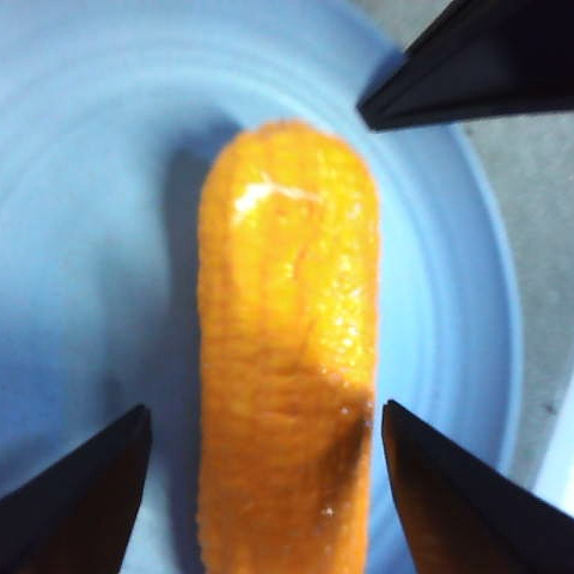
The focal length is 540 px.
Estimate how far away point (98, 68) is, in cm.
14.3
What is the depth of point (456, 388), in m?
0.23
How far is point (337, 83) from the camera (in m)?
0.19
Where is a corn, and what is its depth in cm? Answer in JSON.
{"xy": [289, 359], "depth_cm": 12.6}
